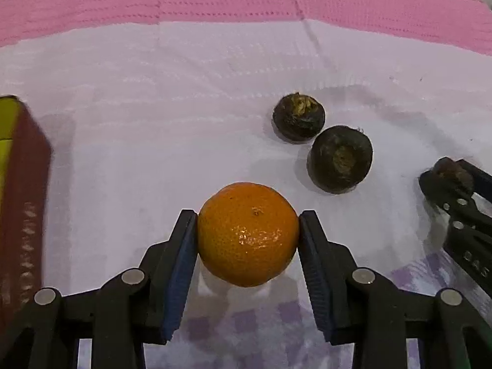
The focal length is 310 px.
The span of the orange located at (249,227) from edge to edge is 3.6 centimeters.
Measured from the camera, the orange located at (249,227) is 10.1 centimeters away.
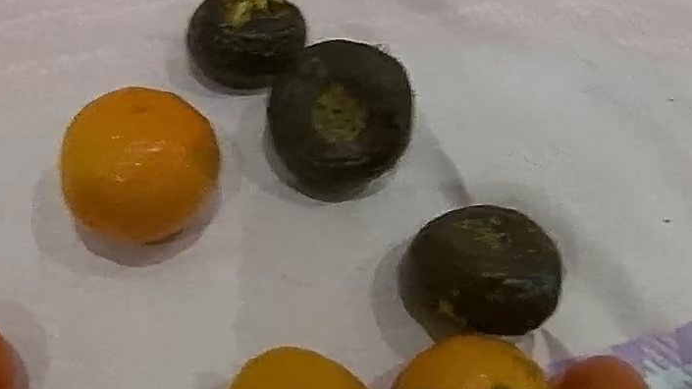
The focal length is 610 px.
The span of the small orange fruit located at (137,153) from edge to edge is 3.9 centimeters.
Measured from the camera, the small orange fruit located at (137,153) is 13.3 centimeters away.
